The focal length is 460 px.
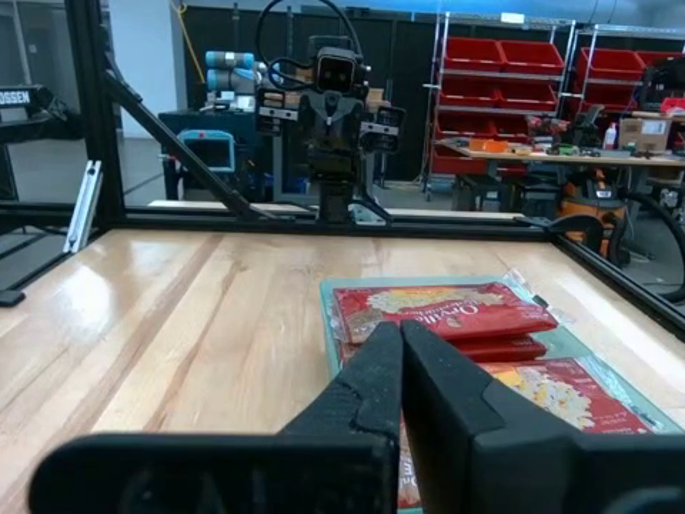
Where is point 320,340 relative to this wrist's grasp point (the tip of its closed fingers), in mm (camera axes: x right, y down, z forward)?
(-34, 63, 345)

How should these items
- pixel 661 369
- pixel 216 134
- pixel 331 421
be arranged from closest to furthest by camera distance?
pixel 331 421 < pixel 661 369 < pixel 216 134

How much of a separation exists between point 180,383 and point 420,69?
452.7 centimetres

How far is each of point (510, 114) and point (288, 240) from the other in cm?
408.4

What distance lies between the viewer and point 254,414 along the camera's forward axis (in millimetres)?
351

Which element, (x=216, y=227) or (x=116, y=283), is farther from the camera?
(x=216, y=227)

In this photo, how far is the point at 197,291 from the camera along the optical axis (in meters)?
0.542

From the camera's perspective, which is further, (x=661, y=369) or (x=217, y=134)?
(x=217, y=134)

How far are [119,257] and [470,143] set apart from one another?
314.0cm

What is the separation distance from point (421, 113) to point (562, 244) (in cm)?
404.9

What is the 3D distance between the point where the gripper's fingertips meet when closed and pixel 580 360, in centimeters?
25.8

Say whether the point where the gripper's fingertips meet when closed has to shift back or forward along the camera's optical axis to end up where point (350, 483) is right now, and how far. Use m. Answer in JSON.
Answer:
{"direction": "back", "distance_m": 0.073}

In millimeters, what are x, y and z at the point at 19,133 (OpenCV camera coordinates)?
(-505, -193, 725)

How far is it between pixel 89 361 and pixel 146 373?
2.18 inches

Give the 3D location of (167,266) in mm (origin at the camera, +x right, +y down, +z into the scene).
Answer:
(-231, 12, 612)

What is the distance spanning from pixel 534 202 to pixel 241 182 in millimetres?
1893

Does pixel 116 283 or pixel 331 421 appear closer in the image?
pixel 331 421

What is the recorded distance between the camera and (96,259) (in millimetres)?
623

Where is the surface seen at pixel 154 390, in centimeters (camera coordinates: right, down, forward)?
(-15.1, 10.7, 37.2)

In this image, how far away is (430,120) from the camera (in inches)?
173.14

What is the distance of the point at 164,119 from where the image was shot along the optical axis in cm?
269.7

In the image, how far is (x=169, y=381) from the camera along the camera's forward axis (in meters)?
0.383

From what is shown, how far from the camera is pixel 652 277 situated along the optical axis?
9.692 feet

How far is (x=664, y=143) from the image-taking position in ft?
10.860

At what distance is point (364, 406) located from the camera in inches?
2.54

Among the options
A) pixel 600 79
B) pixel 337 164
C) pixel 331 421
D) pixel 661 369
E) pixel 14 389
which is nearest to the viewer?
pixel 331 421

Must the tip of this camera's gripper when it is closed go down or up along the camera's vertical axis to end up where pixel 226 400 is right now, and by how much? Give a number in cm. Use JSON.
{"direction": "down", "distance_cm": 9.4}
